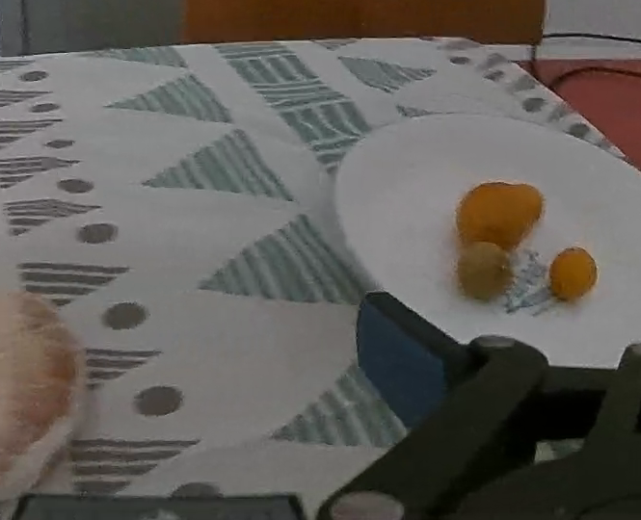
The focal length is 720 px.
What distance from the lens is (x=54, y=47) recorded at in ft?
5.282

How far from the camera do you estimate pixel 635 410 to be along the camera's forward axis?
86 millimetres

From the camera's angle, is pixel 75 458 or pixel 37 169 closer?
pixel 75 458

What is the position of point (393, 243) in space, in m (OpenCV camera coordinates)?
(0.035, -0.007, 0.341)

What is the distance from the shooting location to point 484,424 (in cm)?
8.6

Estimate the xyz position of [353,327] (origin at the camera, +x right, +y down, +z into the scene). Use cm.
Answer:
(1.5, 3.0, 31.6)

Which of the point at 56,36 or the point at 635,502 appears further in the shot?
the point at 56,36

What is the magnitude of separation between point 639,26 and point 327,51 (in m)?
0.701

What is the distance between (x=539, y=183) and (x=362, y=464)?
0.211 meters

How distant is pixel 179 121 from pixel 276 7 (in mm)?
356

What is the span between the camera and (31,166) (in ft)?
1.192

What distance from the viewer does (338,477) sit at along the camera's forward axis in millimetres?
258

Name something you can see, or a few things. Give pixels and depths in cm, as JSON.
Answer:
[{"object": "pale peach", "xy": [12, 396], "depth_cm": 23.1}, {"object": "brownish kiwi", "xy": [486, 271], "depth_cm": 32.8}, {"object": "white plate", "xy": [628, 222], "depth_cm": 37.5}]

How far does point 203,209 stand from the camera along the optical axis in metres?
0.360

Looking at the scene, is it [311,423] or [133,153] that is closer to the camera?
[311,423]

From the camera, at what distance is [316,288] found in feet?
1.087

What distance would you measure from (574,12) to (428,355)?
1.163 m

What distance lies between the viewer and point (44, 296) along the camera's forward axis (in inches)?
11.77
